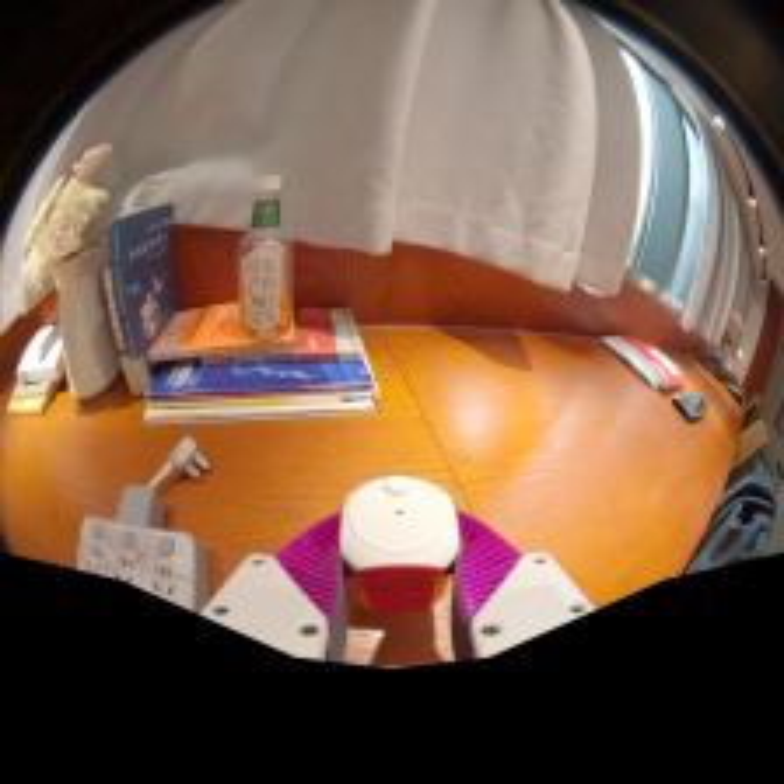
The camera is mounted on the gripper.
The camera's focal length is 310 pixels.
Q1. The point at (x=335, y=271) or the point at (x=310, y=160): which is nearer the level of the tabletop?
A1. the point at (x=335, y=271)

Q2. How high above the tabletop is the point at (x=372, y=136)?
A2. approximately 31.1 cm

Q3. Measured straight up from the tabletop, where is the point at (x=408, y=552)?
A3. approximately 13.3 cm

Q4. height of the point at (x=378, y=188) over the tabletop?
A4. approximately 24.4 cm

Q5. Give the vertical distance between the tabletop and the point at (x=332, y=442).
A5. approximately 0.0 cm

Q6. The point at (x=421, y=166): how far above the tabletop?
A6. approximately 29.3 cm

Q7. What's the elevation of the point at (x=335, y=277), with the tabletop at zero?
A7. approximately 9.0 cm

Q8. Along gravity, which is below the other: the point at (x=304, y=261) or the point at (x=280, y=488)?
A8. the point at (x=280, y=488)

